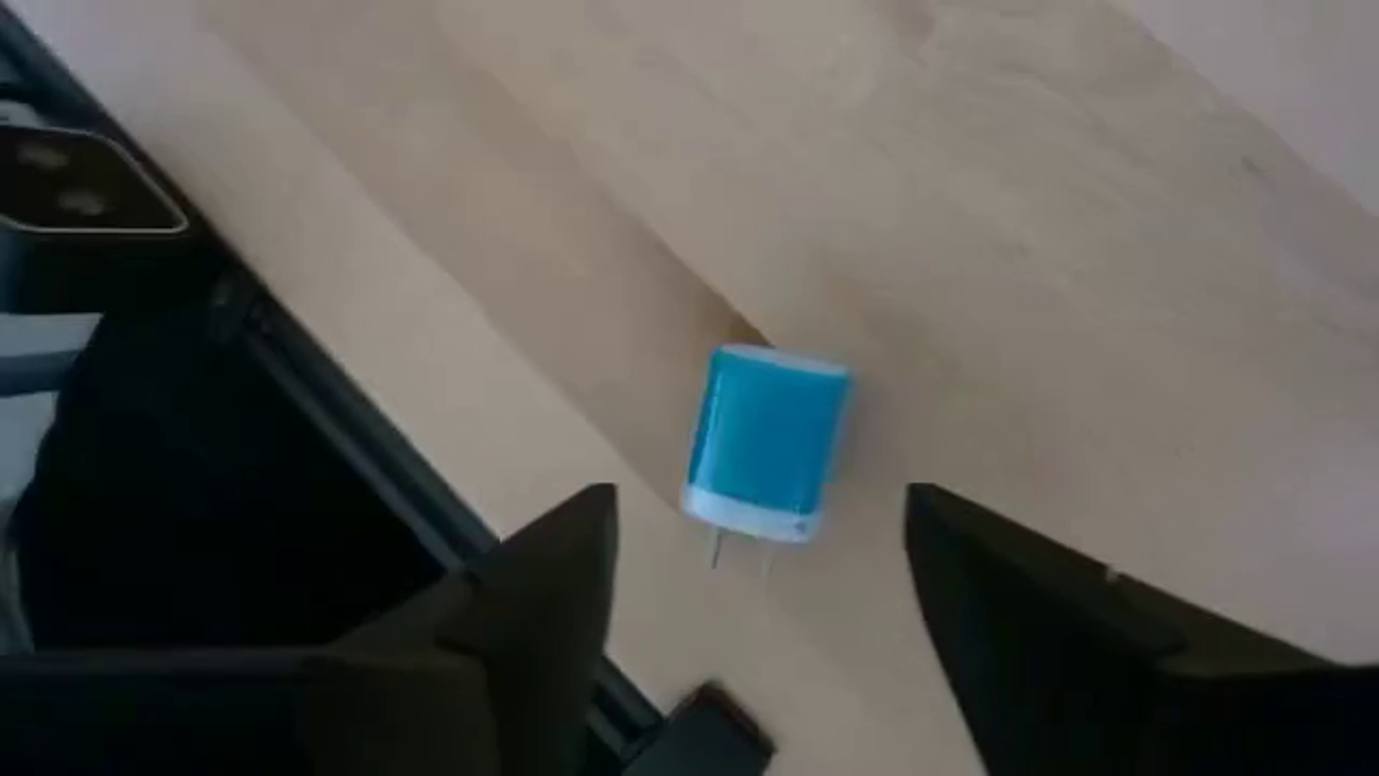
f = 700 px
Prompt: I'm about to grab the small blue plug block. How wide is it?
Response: About 0.028 meters.

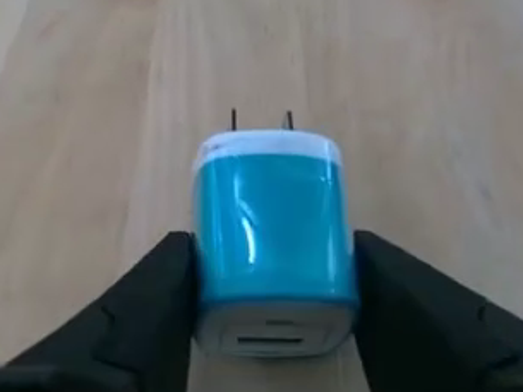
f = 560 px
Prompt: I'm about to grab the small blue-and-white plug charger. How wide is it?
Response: About 0.027 meters.

